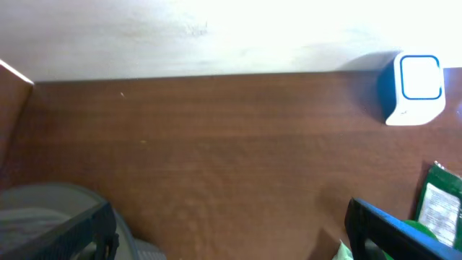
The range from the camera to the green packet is 0.401 metres.
